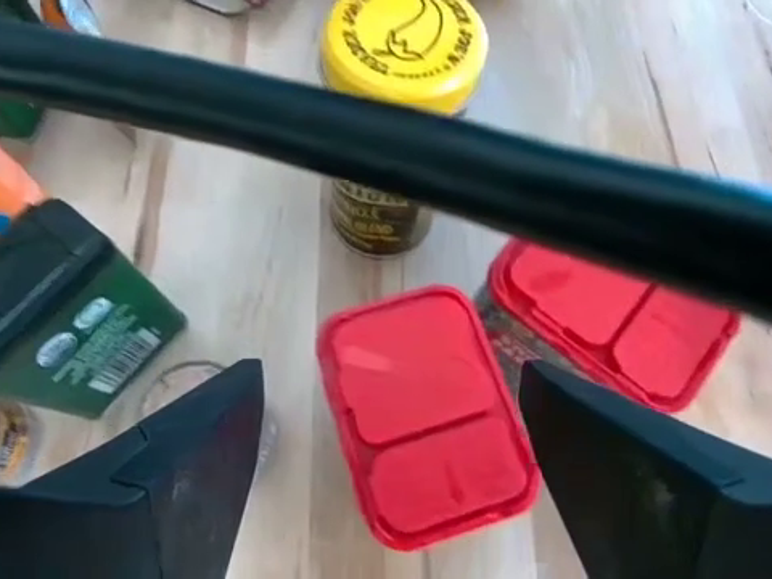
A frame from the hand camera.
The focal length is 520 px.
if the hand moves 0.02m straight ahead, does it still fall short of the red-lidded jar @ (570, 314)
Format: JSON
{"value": true}
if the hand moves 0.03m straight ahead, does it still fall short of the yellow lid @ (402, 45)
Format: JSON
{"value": true}
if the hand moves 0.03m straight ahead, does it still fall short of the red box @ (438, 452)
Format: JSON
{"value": false}
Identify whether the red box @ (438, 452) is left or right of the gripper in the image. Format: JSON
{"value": "right"}
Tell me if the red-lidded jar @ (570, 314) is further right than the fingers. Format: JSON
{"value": true}
